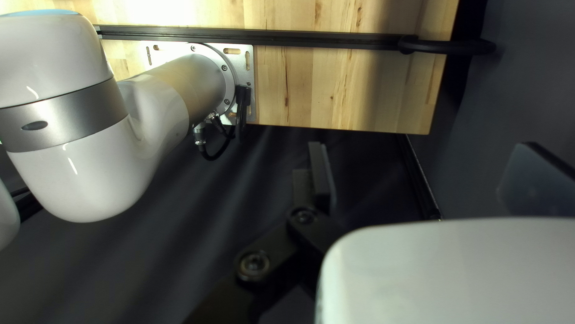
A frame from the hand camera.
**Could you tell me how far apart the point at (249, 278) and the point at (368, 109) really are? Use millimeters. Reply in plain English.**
About 458 millimeters, straight-line.

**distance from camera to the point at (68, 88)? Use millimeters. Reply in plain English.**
The depth is 242 millimeters.

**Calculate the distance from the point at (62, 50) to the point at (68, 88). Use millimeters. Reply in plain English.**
Close to 27 millimeters.

